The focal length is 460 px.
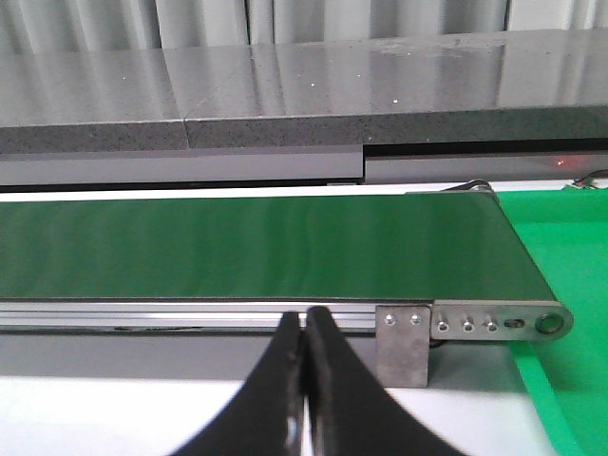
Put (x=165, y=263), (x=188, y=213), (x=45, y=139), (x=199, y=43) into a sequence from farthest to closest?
1. (x=199, y=43)
2. (x=45, y=139)
3. (x=188, y=213)
4. (x=165, y=263)

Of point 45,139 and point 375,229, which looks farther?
point 45,139

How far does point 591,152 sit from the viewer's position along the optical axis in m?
0.556

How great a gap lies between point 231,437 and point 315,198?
36.1 centimetres

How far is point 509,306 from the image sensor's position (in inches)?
10.92

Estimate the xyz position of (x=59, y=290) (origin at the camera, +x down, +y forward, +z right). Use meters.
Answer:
(0.050, 0.328, -0.173)

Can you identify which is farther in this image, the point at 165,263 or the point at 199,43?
the point at 199,43

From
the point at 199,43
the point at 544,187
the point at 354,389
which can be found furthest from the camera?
the point at 199,43

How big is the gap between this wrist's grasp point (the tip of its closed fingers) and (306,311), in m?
0.182

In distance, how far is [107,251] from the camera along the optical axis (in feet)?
1.212

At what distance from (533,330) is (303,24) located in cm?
101.9

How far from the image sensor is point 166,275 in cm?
33.5

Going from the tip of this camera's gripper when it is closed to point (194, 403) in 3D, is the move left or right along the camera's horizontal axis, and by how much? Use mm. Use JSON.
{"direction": "left", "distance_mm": 77}

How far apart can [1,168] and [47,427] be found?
1.501 feet

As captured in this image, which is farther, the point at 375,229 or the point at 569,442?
the point at 375,229

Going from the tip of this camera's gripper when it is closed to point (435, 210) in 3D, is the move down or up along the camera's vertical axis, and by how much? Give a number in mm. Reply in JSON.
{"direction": "up", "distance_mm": 38}

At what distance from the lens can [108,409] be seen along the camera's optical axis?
316 mm

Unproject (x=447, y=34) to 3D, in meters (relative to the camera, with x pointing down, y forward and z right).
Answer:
(-0.405, 1.032, 0.309)

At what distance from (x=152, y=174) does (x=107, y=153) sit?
6.1 cm

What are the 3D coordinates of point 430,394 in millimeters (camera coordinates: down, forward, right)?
(116, 309, 81)

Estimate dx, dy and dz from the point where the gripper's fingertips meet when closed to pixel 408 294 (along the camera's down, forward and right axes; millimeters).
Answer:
(16, 176, 63)

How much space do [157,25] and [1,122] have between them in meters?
0.644

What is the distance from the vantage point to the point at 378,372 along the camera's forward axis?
12.34 inches

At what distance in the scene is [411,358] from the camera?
0.303m

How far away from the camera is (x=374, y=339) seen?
0.316m

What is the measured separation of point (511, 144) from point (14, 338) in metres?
0.553

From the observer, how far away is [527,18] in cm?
101.3
